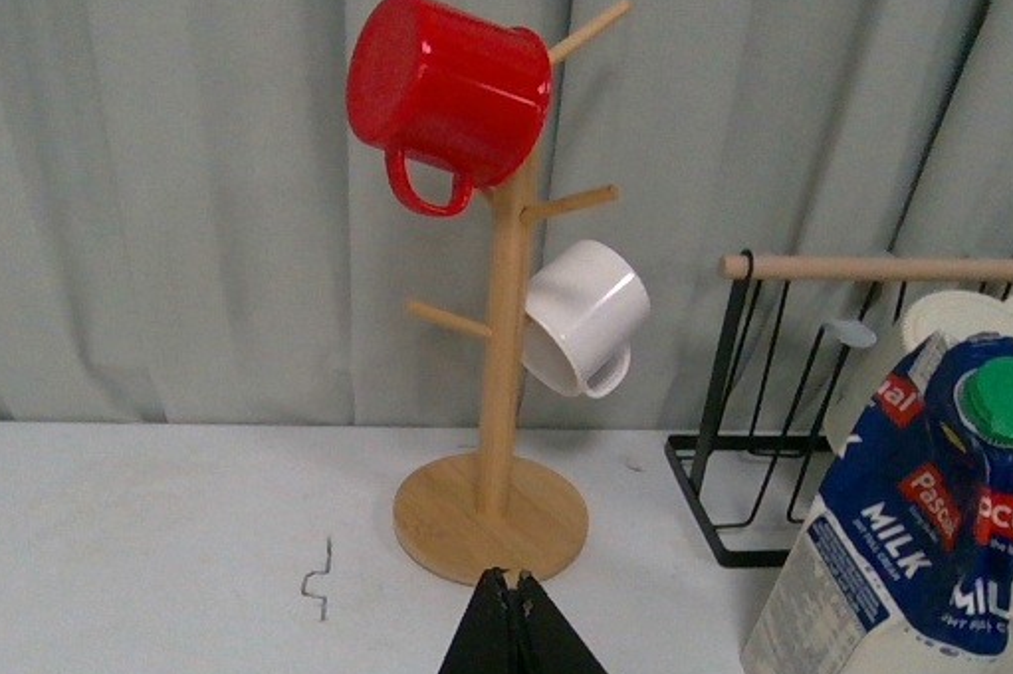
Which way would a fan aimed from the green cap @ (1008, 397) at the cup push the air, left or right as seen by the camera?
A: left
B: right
A
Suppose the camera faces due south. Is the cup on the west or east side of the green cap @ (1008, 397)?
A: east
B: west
A
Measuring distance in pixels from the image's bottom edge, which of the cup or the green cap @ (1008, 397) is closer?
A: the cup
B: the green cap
B
